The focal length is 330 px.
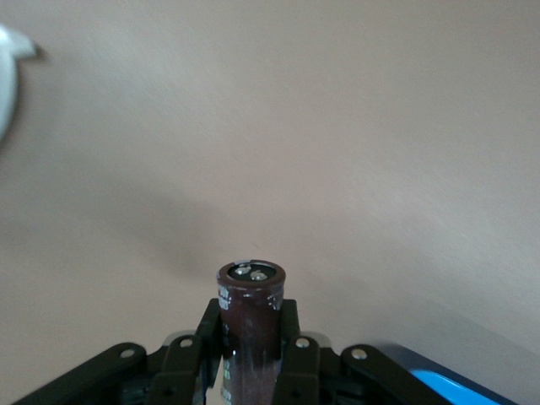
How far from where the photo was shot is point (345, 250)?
0.841 ft

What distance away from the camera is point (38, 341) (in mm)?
269

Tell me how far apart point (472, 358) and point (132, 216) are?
300 millimetres

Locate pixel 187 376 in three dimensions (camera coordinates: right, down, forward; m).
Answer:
(-0.024, 0.048, 0.092)

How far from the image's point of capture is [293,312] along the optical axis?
14.6 centimetres

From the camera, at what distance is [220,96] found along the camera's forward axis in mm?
241

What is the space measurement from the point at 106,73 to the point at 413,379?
264 millimetres

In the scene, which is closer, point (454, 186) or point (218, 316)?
point (218, 316)

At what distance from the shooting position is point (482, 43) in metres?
0.235

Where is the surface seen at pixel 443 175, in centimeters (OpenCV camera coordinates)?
(13.0, -2.3, 24.8)

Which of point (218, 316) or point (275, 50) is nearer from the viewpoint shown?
point (218, 316)

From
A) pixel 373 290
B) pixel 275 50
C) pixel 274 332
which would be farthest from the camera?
pixel 373 290

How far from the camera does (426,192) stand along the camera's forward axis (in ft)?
0.820

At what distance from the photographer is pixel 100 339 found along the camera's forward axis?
26.8 cm

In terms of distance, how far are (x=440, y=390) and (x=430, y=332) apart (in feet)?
0.135

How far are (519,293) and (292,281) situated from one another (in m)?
0.183

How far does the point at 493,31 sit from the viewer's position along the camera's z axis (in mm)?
234
